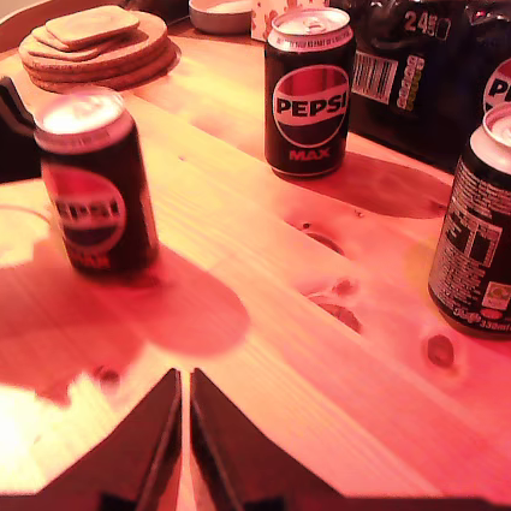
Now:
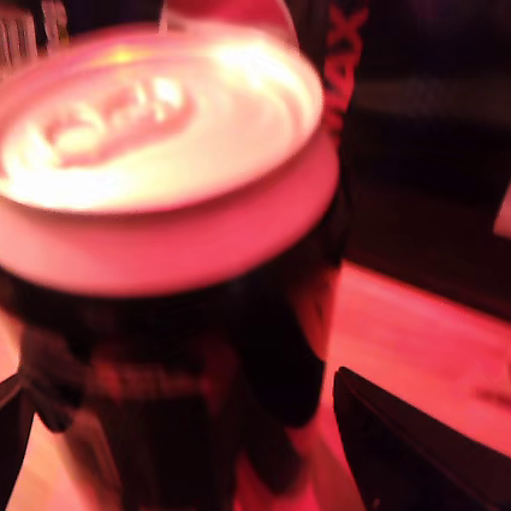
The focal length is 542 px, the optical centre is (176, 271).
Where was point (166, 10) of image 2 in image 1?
[496, 73]
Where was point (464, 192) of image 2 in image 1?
out of view
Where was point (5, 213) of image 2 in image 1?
[505, 152]
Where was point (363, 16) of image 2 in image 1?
out of view
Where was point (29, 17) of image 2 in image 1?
[395, 62]
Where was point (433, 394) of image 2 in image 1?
out of view
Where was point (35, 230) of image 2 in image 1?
out of view
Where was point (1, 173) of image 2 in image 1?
[504, 141]
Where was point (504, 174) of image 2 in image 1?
out of view
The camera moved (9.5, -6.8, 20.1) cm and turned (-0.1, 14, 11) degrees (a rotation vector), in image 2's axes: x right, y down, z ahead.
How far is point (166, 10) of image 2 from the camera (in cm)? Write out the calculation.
Match in image 1: (496, 73)
Lens distortion: small
Corrected for the turn = (496, 73) rotated by (0.1, -14, -11) degrees = (300, 51)
Shift in x = 300 - 166 = 134 px
Pixels from centre = 300 - 176 = 124 px
Depth = (focal length × move right - pixels from centre × move ahead) / shift = (542 × 9.5 - 124 × 20.1) / 134 = (5149 - 2492.4) / 134 = 2656.6 / 134 = 19.8 cm
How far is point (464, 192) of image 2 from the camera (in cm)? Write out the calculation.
Match in image 1: out of view, so can't triangulate
Estimated depth ≈ 16.5 cm
